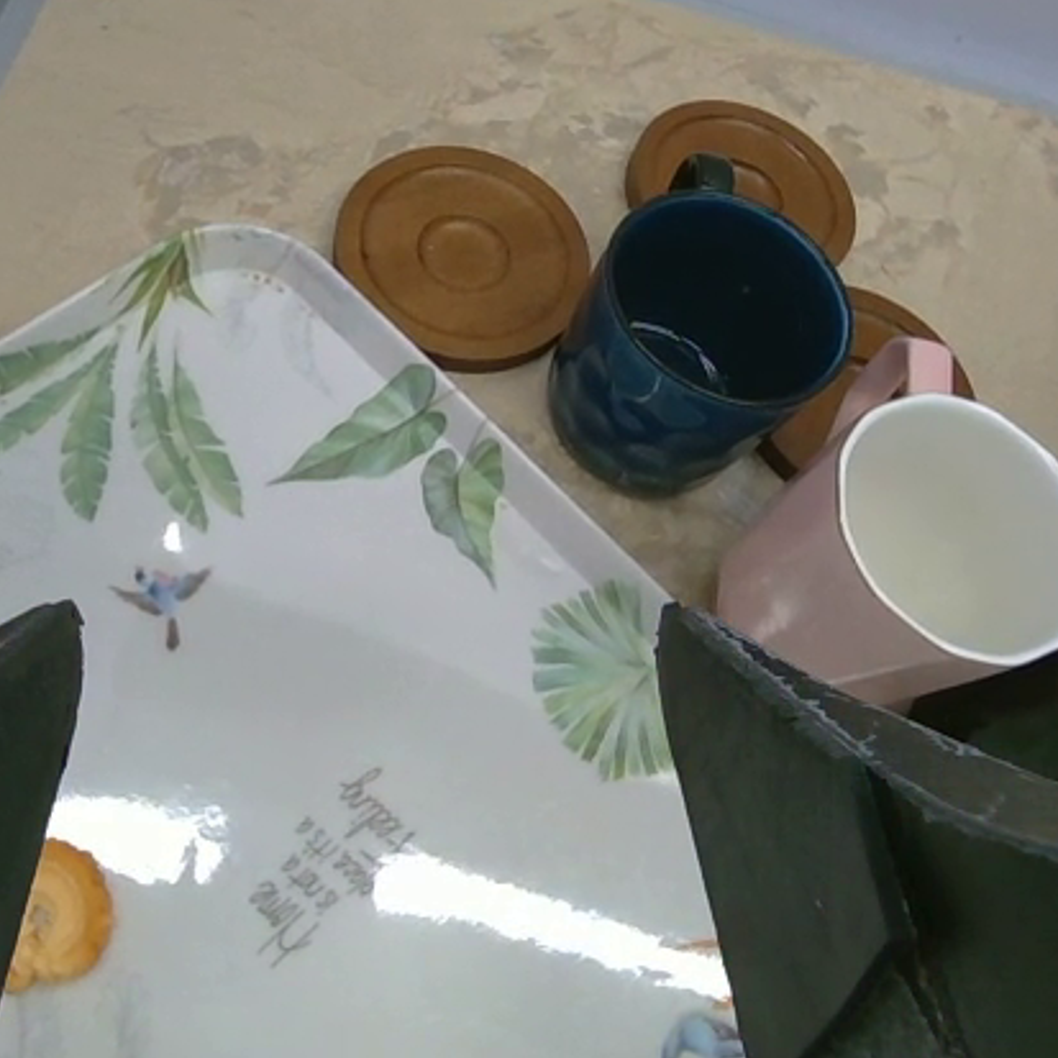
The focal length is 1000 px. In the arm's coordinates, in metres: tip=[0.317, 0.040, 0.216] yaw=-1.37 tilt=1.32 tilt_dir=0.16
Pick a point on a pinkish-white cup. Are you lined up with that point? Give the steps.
Pinkish-white cup: pixel (920, 567)
Spot straight below the gripper: (295, 810)
Gap right in the picture ≈ 0.196 m
Gap up in the picture ≈ 0.071 m
Picture right, in the arm's axes = (cos(yaw), sin(yaw)) = (cos(-1.37), sin(-1.37)) = (0.199, -0.980)
Picture up, in the arm's axes = (-sin(yaw), cos(yaw)) = (0.980, 0.199)
Move = gap right * picture right + gap up * picture up = 0.196 * (0.199, -0.980) + 0.071 * (0.980, 0.199) = (0.109, -0.178) m
Target = tip + move = (0.317, 0.040) + (0.109, -0.178) = (0.426, -0.138) m
Length of the move = sqrt(0.109^2 + (-0.178)^2) = 0.209 m
Lined up (within 0.02 m)? 0.209 >= 0.02, so no
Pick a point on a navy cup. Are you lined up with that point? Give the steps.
Navy cup: pixel (716, 324)
Spot straight below the gripper: (295, 810)
Gap right in the picture ≈ 0.153 m
Gap up in the picture ≈ 0.182 m
Picture right, in the arm's axes = (cos(yaw), sin(yaw)) = (cos(-1.37), sin(-1.37)) = (0.199, -0.980)
Picture up, in the arm's axes = (-sin(yaw), cos(yaw)) = (0.980, 0.199)
Move = gap right * picture right + gap up * picture up = 0.153 * (0.199, -0.980) + 0.182 * (0.980, 0.199) = (0.209, -0.114) m
Target = tip + move = (0.317, 0.040) + (0.209, -0.114) = (0.526, -0.074) m
Length of the move = sqrt(0.209^2 + (-0.114)^2) = 0.238 m
Lined up (within 0.02 m)? 0.238 >= 0.02, so no
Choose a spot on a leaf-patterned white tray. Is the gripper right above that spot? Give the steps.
Leaf-patterned white tray: pixel (372, 800)
Spot straight below the gripper: (295, 810)
Gap right in the picture ≈ 0.025 m
Gap up in the picture ≈ 0.004 m
Picture right, in the arm's axes = (cos(yaw), sin(yaw)) = (cos(-1.37), sin(-1.37)) = (0.199, -0.980)
Picture up, in the arm's axes = (-sin(yaw), cos(yaw)) = (0.980, 0.199)
Move = gap right * picture right + gap up * picture up = 0.025 * (0.199, -0.980) + 0.004 * (0.980, 0.199) = (0.009, -0.024) m
Target = tip + move = (0.317, 0.040) + (0.009, -0.024) = (0.326, 0.016) m
Length of the move = sqrt(0.009^2 + (-0.024)^2) = 0.026 m
Lined up (within 0.02 m)? 0.026 >= 0.02, so no
